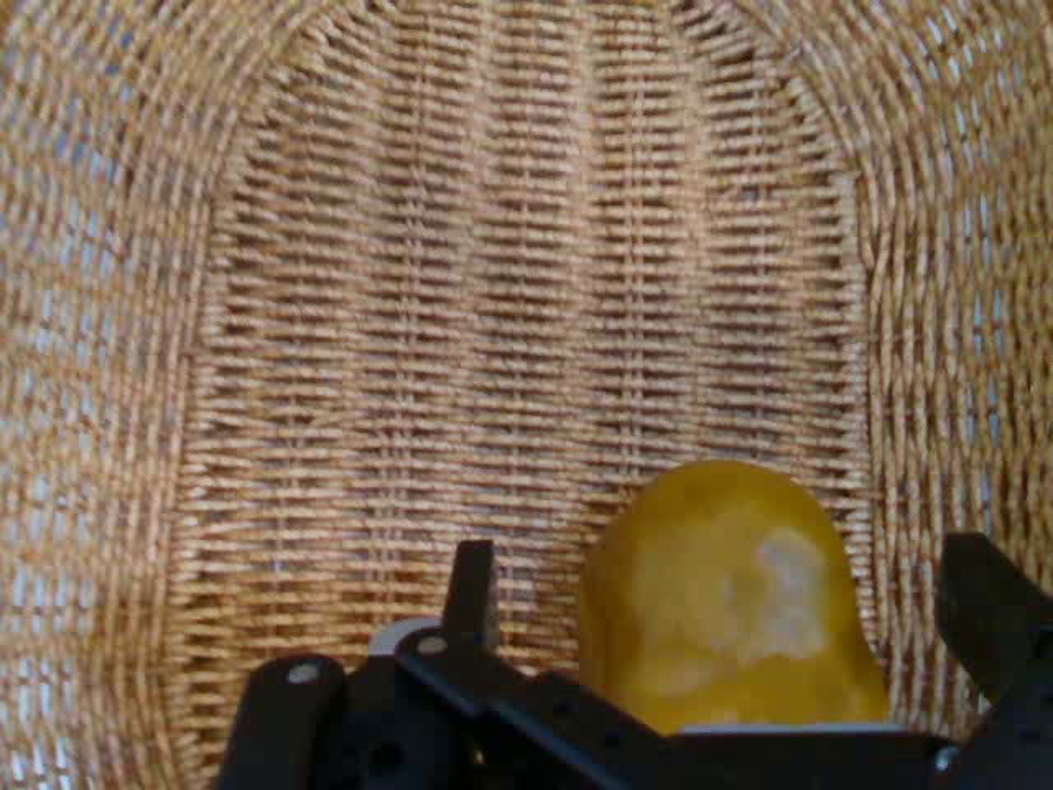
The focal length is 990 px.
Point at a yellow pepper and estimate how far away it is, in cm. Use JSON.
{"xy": [718, 613], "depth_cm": 19.9}
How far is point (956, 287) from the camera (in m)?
0.247
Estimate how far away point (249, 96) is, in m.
0.270
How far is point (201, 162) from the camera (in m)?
0.265
